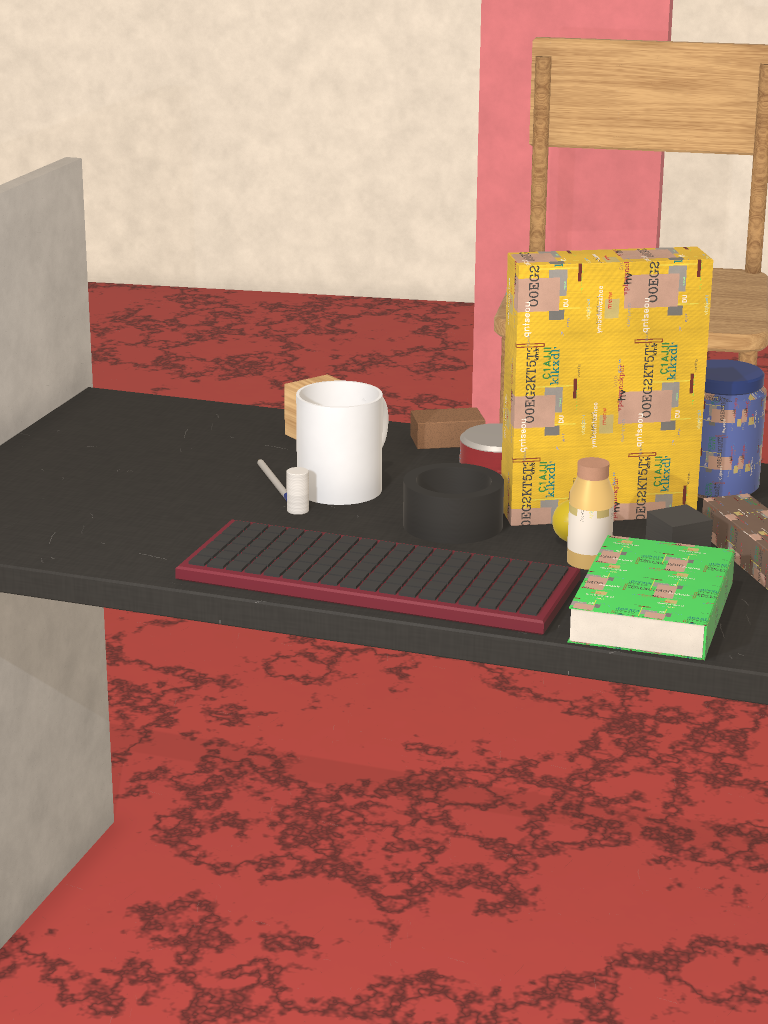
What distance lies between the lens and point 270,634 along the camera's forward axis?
10.615ft

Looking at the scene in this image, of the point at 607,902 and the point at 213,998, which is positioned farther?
the point at 607,902

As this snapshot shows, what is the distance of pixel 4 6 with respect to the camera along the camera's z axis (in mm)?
4998

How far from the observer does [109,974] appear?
2.363 metres

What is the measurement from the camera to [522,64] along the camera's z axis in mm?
3833

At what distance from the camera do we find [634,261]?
1962 millimetres

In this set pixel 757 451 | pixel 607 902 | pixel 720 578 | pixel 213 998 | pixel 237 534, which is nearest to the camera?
pixel 720 578

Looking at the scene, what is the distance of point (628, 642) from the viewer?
177.4 centimetres

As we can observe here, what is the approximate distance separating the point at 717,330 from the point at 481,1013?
132.3cm

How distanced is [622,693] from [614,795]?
1.023 feet

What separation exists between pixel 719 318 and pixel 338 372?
1.395 m

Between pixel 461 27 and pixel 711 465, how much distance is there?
2.941 meters

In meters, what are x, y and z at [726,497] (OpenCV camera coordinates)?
(0.340, -0.014, 2.015)

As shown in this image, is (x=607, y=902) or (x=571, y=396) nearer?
(x=571, y=396)

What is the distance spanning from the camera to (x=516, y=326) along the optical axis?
1969 millimetres

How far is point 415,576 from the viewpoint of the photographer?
6.168 feet

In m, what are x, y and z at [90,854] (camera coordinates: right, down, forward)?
(-0.377, 0.440, 2.611)
